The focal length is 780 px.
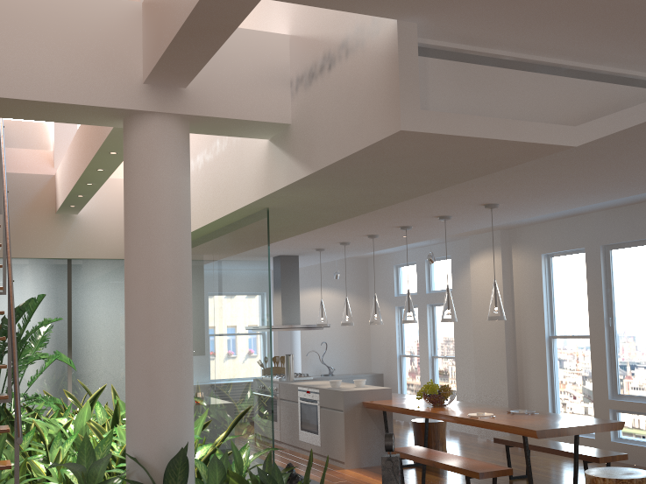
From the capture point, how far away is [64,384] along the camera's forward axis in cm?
759

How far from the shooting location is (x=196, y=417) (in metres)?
6.23

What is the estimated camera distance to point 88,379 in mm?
7683

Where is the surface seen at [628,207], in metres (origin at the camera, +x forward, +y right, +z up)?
(8.13, 3.21, 0.36)

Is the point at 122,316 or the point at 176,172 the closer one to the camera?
the point at 176,172

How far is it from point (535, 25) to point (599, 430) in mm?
3877

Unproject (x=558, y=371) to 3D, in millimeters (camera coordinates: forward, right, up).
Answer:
(9145, 2802, -1542)

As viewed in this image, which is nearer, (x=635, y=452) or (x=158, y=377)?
(x=158, y=377)

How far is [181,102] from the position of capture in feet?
12.6

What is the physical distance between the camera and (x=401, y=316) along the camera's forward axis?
12596mm

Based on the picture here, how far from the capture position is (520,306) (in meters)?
9.71

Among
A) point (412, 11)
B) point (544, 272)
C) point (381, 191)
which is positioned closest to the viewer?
point (412, 11)

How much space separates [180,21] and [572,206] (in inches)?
184

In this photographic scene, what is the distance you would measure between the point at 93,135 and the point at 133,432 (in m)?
2.39

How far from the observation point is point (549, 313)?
931 centimetres

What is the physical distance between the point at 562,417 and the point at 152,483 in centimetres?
401

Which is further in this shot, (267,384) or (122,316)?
(122,316)

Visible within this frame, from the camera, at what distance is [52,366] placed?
7566 millimetres

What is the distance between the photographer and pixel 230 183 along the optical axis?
5.02 metres

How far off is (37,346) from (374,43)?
480cm

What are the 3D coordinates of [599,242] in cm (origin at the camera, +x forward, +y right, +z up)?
(850, 304, -1)

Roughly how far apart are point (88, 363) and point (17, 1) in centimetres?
481

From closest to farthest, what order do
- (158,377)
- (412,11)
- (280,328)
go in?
1. (412,11)
2. (158,377)
3. (280,328)
